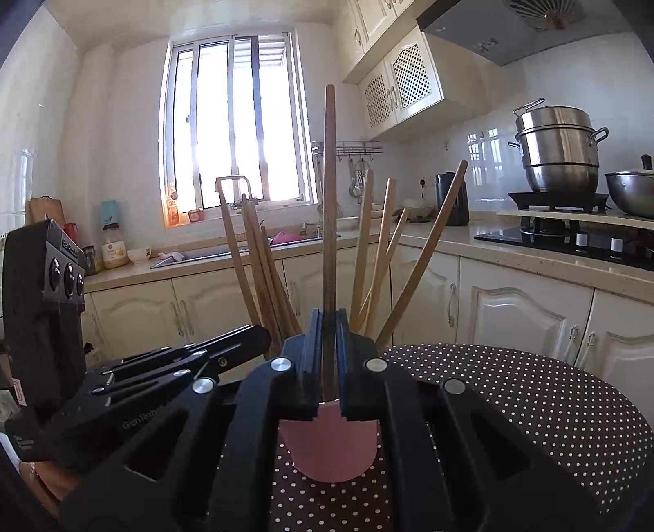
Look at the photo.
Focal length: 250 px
| depth reading for the pink cup at pixel (x=331, y=449) | 14 cm |
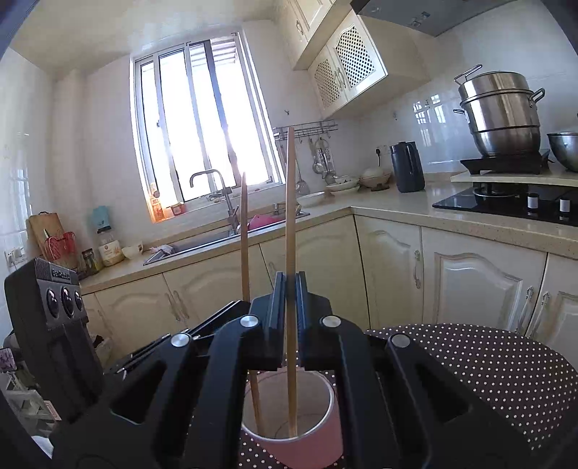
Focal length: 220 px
| depth reading for the point at (x=201, y=137) | 137 cm |
